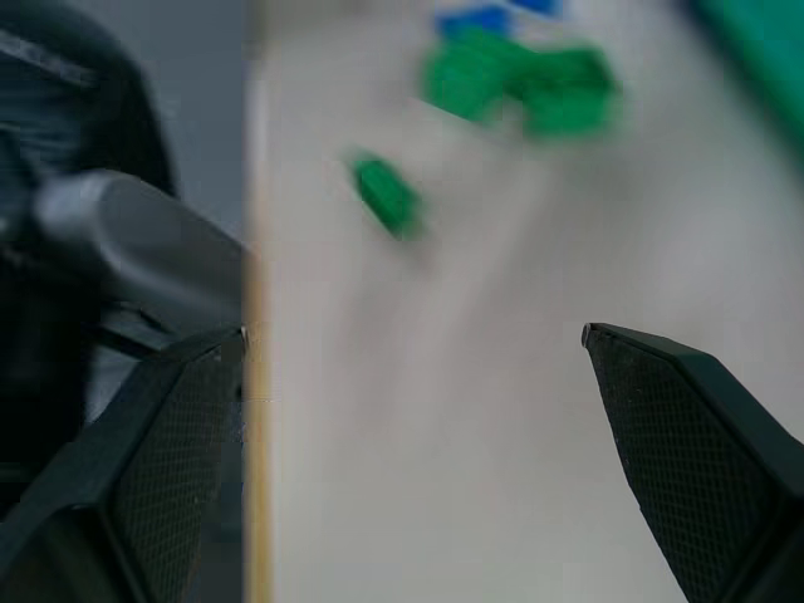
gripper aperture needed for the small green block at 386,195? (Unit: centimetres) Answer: Approx. 1.6 centimetres
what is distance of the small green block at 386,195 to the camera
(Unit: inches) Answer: Approx. 7.2 inches
